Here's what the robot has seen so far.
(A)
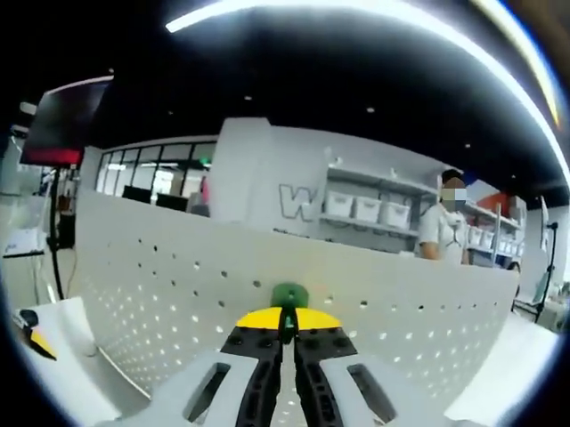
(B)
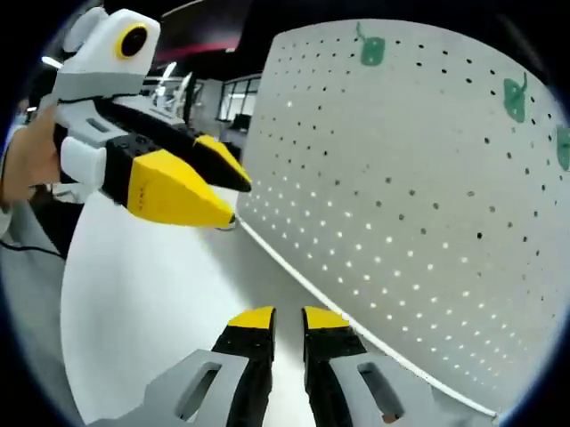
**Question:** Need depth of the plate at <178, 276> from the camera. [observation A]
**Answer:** Roughly 0.14m.

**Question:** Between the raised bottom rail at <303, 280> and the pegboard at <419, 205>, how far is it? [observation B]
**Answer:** ~0.18m

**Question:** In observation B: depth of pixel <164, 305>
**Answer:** 0.17m from the camera.

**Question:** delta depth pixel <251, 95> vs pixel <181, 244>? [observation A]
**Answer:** My estimate is 1.96m.

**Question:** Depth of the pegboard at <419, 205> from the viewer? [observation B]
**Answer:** The pegboard at <419, 205> sits about 0.14m away.

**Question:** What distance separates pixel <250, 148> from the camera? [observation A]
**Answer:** 2.64m.

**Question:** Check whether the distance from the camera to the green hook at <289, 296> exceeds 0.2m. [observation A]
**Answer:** No

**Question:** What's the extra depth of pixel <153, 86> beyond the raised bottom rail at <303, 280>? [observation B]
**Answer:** About 2.63m further away.

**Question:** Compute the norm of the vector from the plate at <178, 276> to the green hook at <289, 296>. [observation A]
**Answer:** I'd say 0.10m.

